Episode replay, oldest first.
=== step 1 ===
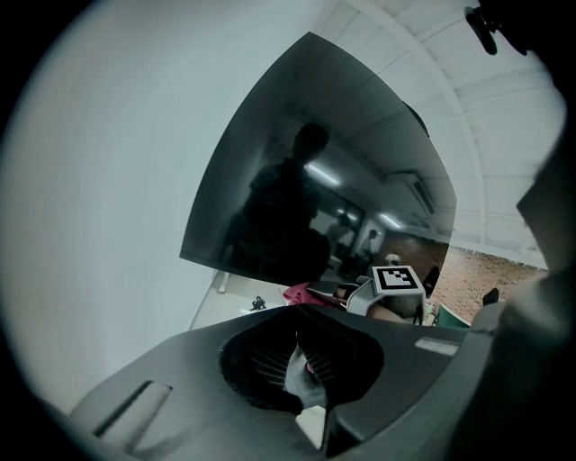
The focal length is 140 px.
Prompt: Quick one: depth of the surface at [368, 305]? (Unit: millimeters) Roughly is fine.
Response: ~134 millimeters

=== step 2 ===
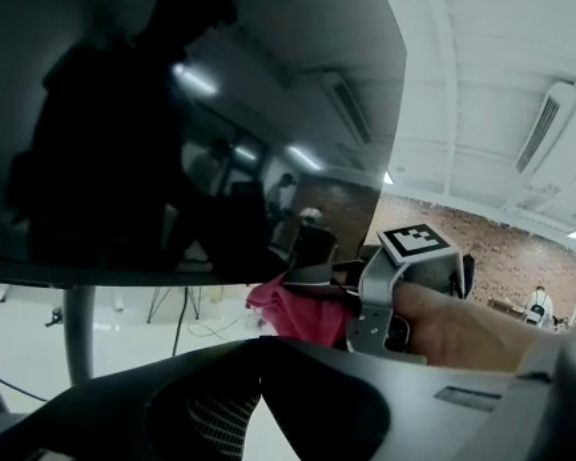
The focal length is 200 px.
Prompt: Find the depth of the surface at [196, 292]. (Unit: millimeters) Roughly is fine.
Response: ~1631 millimeters

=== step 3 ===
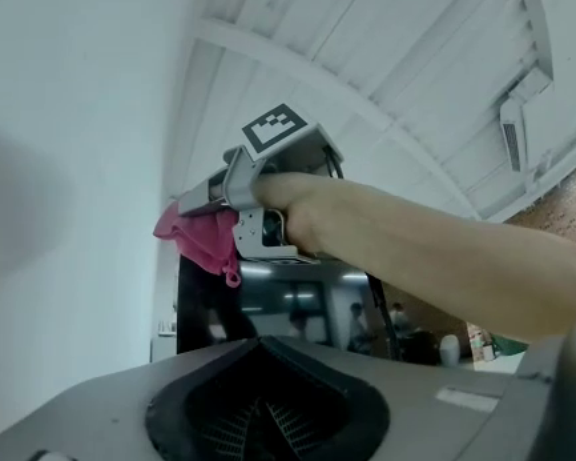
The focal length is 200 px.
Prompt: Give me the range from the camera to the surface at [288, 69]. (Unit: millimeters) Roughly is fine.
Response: ~1012 millimeters

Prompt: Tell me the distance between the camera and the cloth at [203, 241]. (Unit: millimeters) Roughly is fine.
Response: ~211 millimeters

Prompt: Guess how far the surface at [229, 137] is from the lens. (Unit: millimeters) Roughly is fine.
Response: ~1518 millimeters

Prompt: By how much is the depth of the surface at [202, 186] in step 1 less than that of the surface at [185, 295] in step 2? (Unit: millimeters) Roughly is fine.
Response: 1279 millimeters

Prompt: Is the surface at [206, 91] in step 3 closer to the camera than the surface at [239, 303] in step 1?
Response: yes

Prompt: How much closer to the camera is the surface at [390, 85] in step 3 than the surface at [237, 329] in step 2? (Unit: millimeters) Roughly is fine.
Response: 343 millimeters

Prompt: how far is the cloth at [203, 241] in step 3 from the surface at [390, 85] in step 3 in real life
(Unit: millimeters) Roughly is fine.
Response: ~1817 millimeters

